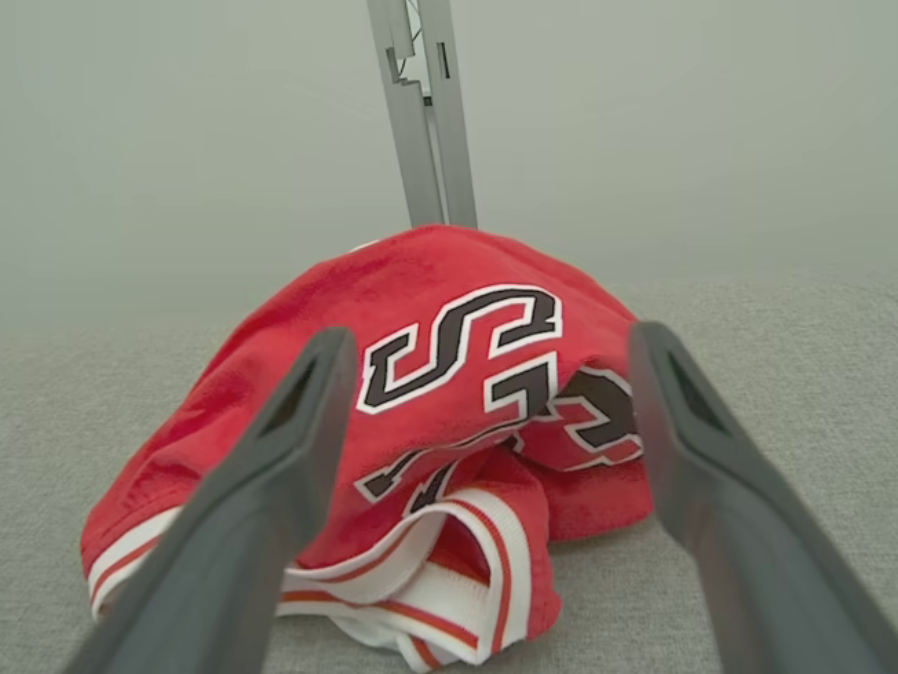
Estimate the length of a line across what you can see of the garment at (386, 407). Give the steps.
True span ≈ 14.1 cm
Edge pixels: (346, 632), (418, 229)
Apparent span = √((418 - 346)² + (632 - 229)²) = 409 px
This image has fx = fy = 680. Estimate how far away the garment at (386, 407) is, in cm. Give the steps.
Distance = focal length × true span / apparent span = 680 × 14.1 / 409 = 23.4 cm
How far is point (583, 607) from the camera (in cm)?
23.4
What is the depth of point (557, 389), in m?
0.191
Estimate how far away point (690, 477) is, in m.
0.083
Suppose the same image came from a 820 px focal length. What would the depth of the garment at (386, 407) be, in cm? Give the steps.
Distance = focal length × true span / apparent span = 820 × 14.1 / 409 = 28.3 cm
